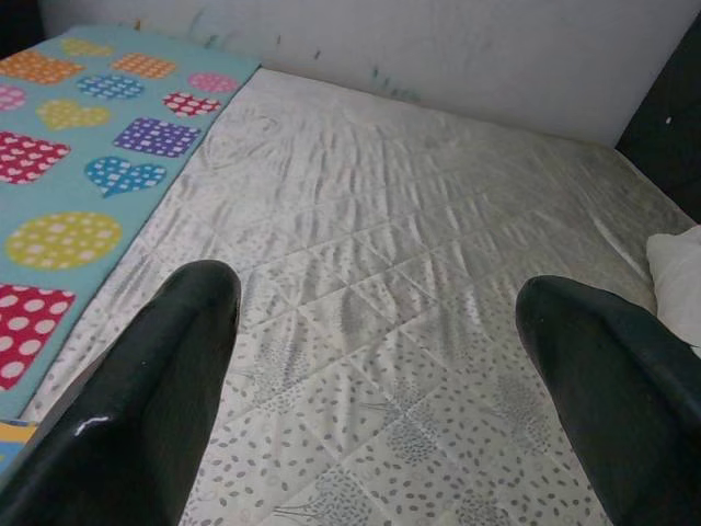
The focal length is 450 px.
The nearer to the camera, of pixel (427, 166) and pixel (251, 170), is pixel (251, 170).
Of the two, pixel (536, 447) and pixel (331, 488), the farther is pixel (536, 447).
By my estimate, pixel (197, 503) is 39.2 cm from the camera.
